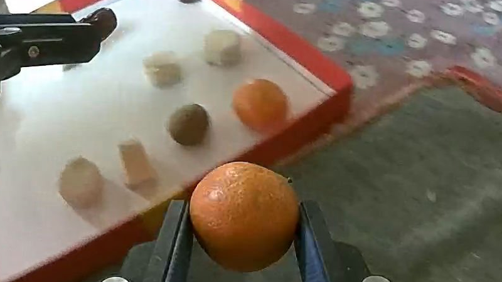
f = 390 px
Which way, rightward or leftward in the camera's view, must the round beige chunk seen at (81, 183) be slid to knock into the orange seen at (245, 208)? Rightward
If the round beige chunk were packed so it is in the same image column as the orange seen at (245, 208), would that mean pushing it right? Yes
